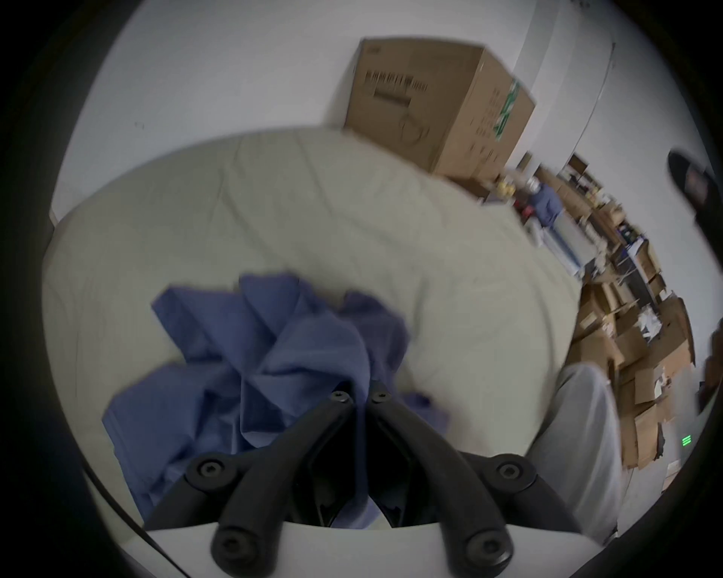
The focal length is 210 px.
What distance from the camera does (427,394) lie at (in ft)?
0.672

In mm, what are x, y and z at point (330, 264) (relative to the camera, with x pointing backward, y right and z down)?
(-281, -42, -33)

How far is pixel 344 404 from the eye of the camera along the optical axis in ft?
0.269

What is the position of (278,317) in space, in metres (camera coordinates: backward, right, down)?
(-0.197, -0.081, 0.027)

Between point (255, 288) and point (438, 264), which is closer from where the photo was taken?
point (255, 288)

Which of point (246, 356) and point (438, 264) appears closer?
point (246, 356)

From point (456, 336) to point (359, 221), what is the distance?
0.780 feet

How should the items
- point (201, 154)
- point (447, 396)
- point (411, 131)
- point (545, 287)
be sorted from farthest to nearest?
point (411, 131)
point (201, 154)
point (545, 287)
point (447, 396)

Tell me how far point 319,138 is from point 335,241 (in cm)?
56.6

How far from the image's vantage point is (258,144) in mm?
520

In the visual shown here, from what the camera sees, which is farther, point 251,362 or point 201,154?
point 201,154

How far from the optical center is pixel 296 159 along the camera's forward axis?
47.1 cm

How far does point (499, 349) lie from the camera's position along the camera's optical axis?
259 mm

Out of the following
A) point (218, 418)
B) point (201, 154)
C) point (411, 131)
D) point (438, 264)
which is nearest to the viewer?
point (218, 418)

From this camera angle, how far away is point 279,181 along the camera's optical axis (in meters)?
0.387

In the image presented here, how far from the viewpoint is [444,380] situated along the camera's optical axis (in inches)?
8.60

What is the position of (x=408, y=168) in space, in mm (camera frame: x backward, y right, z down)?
(-587, 144, -378)

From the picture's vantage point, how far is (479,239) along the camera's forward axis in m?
0.421

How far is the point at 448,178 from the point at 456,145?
123 millimetres

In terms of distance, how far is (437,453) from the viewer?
51mm

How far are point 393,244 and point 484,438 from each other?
0.303 m

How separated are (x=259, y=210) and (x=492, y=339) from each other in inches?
16.53

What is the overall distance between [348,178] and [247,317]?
391 millimetres
